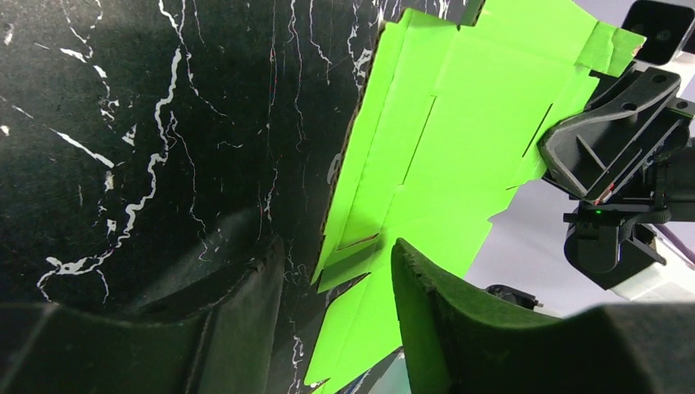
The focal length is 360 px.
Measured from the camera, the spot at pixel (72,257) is 4.2 in away.
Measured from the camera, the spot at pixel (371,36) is 8.2 in away.
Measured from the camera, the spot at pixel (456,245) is 8.6 in away.
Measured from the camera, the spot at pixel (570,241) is 14.2 in away.
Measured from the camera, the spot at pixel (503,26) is 5.0 in away.
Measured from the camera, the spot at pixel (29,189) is 3.6 in away.
